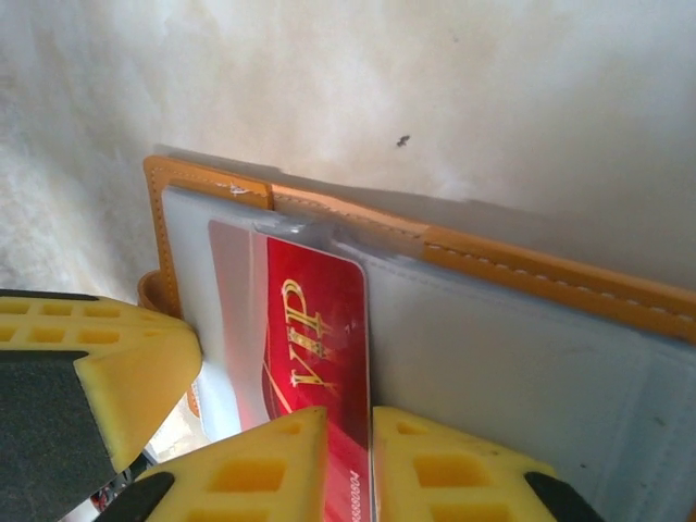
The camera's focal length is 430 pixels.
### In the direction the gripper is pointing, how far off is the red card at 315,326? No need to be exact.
1 cm

